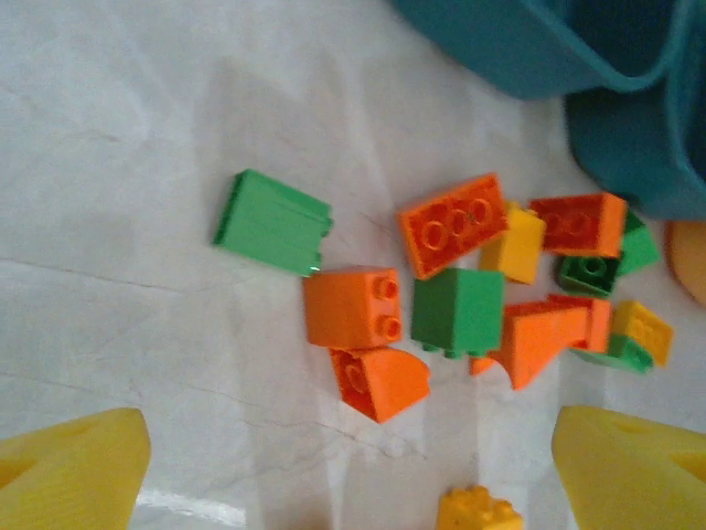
Depth-wise, point (x=249, y=199) or point (x=514, y=250): which comes first? -> Comparing how far point (x=249, y=199) and point (x=514, y=250) are from the camera, the nearer is point (x=249, y=199).
please estimate depth for point (x=567, y=476)
[m] -> The range from the camera to point (x=567, y=476) is 0.089 metres.
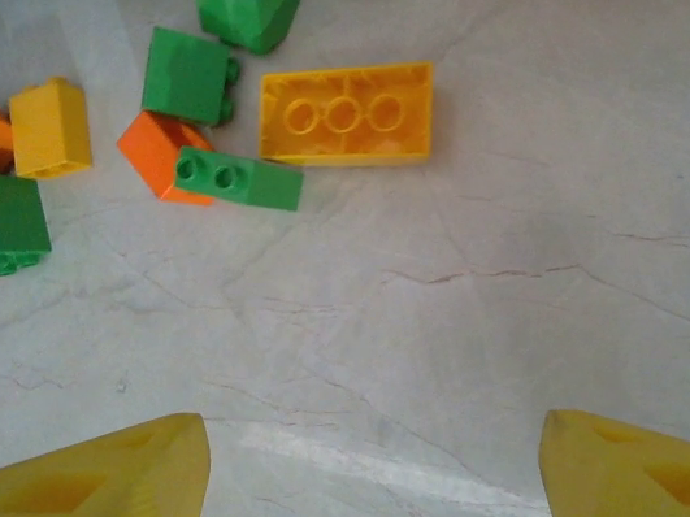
Depth-wise, point (x=681, y=73) or point (x=35, y=34): which comes first? -> Comparing how far point (x=681, y=73) and point (x=35, y=34) are from the camera, the nearer is point (x=681, y=73).
please estimate depth for point (x=57, y=429)
[m] -> The range from the camera to point (x=57, y=429) is 0.258 metres.
